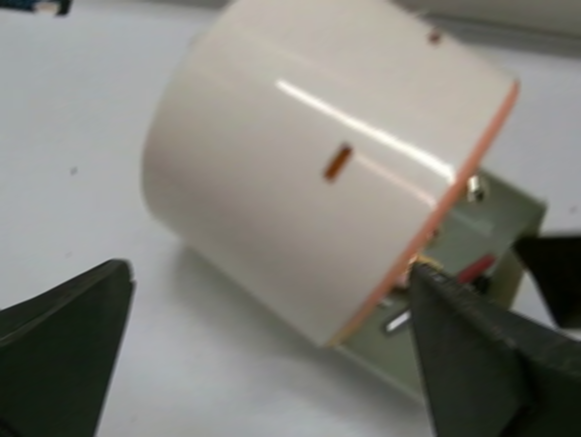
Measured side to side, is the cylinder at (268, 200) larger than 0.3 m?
nope
